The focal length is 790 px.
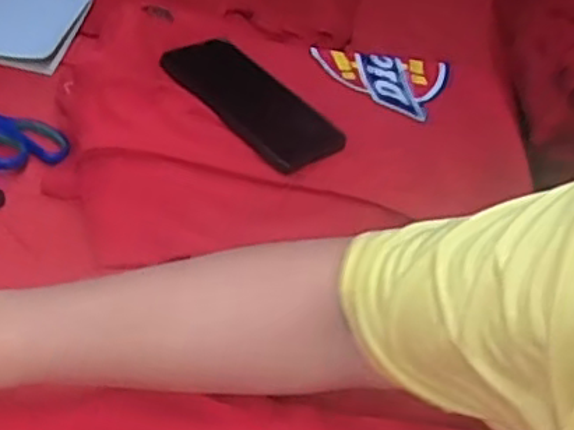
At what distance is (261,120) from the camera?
654 millimetres

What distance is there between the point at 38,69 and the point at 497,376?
57.1cm

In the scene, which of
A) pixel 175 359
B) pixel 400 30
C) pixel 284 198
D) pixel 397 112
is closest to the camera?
pixel 175 359

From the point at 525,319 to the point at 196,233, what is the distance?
1.089 ft

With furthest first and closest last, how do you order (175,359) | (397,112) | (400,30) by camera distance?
(400,30), (397,112), (175,359)

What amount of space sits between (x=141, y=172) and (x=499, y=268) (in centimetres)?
34.5

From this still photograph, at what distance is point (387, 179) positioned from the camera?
64.5 centimetres

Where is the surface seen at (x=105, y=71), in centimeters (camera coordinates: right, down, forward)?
(-14.8, -11.7, 63.0)

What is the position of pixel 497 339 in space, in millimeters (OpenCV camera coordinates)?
(84, 50, 330)

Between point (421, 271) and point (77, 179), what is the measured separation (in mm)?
356

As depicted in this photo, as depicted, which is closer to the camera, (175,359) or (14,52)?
(175,359)

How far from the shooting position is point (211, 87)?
26.06 inches

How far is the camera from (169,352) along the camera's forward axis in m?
0.404

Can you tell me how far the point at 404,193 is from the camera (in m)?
0.638

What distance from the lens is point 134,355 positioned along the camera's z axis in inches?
15.75

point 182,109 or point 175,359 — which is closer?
point 175,359

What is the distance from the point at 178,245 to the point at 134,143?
0.087 metres

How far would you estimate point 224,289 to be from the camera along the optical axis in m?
0.406

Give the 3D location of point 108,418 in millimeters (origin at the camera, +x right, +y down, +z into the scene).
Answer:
(-104, 118, 455)

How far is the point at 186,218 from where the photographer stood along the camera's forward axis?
603mm

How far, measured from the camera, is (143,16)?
70.5 cm

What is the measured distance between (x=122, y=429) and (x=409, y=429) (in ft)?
0.552

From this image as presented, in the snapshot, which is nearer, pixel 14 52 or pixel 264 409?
pixel 264 409
